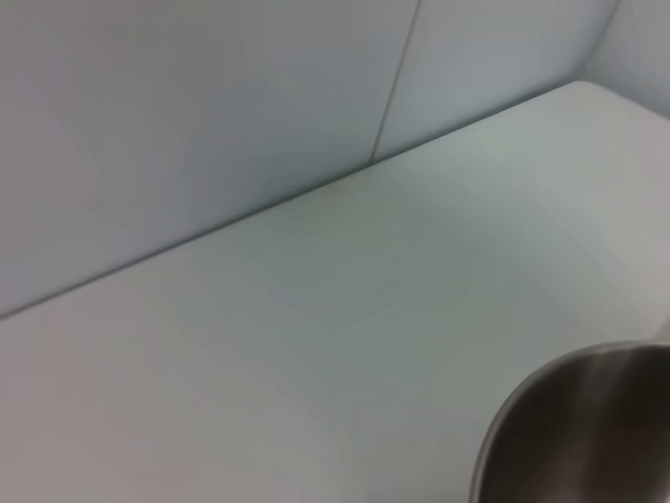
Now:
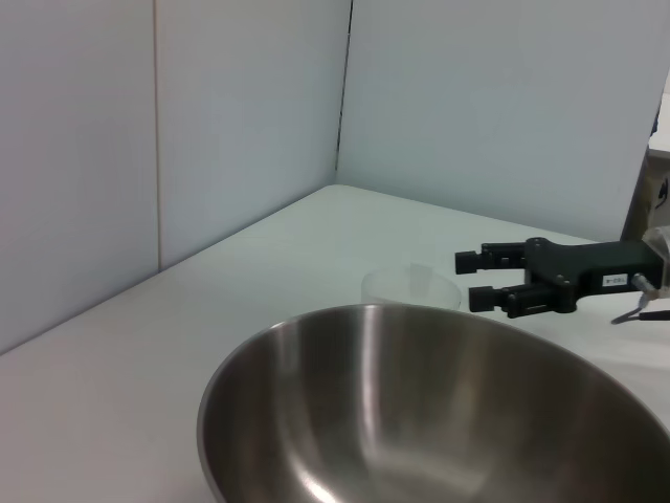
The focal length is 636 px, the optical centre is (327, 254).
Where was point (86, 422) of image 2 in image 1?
[281, 373]
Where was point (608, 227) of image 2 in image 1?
out of view
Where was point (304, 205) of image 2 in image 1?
[545, 105]
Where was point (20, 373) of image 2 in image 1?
[208, 276]
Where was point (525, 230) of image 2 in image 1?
out of view
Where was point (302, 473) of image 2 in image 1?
out of view
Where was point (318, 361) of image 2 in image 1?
[634, 409]
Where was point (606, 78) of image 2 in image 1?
out of view
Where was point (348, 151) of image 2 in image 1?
[614, 41]
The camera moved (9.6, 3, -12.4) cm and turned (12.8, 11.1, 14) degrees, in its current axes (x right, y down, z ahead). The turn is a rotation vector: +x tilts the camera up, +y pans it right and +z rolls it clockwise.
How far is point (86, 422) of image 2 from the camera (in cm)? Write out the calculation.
In image 1: (281, 373)
Lens distortion: small
Without the rotation = (281, 373) rotated by (-12.8, -11.1, -14) degrees = (199, 559)
Shift in y = 559 − 422 = 137 px
Pixels from centre = 559 − 254 = 305 px
Depth = (focal length × move down − pixels from centre × move ahead) ÷ shift = (636 × 3 − 305 × (-12.4)) ÷ 137 = (1908 − (-3782)) ÷ 137 = 5690 ÷ 137 = 41.5 cm
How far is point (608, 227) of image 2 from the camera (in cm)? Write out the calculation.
In image 1: out of view, so can't triangulate
Estimated depth ≈ 80.0 cm
